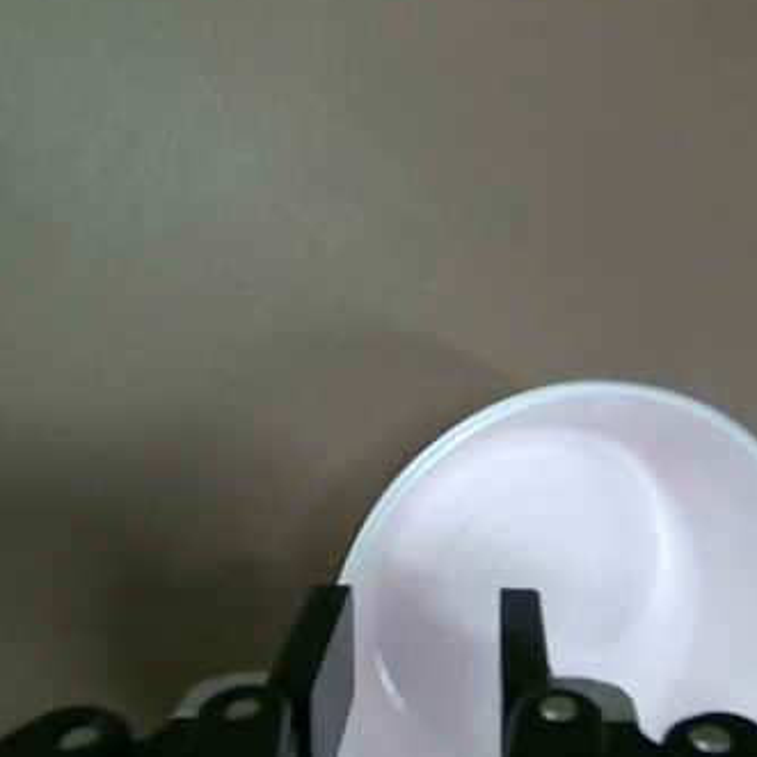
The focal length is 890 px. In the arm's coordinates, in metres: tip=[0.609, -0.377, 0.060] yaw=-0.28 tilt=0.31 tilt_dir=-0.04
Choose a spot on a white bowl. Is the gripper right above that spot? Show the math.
White bowl: pixel (664, 536)
Going straight down, the gripper lands at: (373, 559)
Error right in the picture ≈ 0.079 m
Error up in the picture ≈ -0.002 m
Picture right, in the arm's axes = (cos(yaw), sin(yaw)) = (cos(-0.28), sin(-0.28)) = (0.961, -0.276)
Picture up, in the arm's axes = (-sin(yaw), cos(yaw)) = (0.276, 0.961)
Move = error right * picture right + error up * picture up = 0.079 * (0.961, -0.276) + (-0.002) * (0.276, 0.961) = (0.075, -0.024) m
Goal = tip + move = (0.609, -0.377) + (0.075, -0.024) = (0.684, -0.401) m
Length of the move = sqrt(0.075^2 + (-0.024)^2) = 0.079 m
Lined up (within 0.02 m)? 0.079 >= 0.02, so no
